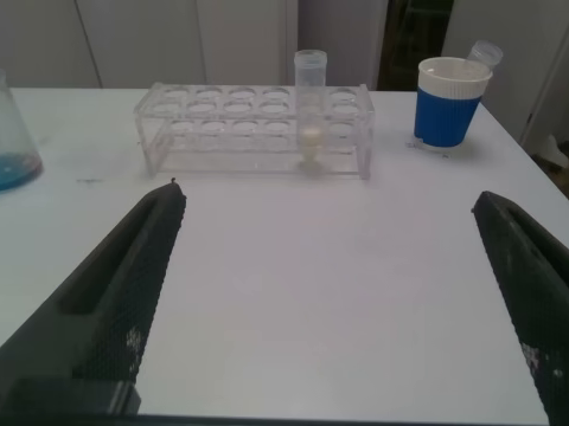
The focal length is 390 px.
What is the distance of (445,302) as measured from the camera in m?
0.283

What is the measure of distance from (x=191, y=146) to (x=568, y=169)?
6.071 feet

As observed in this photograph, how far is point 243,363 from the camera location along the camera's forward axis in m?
0.250

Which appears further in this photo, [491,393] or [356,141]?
[356,141]

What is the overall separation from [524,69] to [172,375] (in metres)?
1.634

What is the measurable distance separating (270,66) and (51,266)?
0.918 m

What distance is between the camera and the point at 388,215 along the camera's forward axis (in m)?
0.362

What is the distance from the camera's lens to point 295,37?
1048mm

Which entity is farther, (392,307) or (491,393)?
(392,307)

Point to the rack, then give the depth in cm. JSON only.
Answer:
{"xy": [253, 124], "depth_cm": 39.3}

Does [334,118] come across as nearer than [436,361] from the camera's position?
No

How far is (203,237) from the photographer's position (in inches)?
13.56

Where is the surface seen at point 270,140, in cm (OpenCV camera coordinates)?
(-1.4, -7.8, 41.3)

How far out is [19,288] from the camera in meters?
0.304

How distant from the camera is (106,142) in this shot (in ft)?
1.579

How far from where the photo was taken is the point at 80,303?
82mm

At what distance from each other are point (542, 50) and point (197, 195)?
4.926ft

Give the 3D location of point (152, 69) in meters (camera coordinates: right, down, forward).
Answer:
(-0.466, -0.509, 1.374)
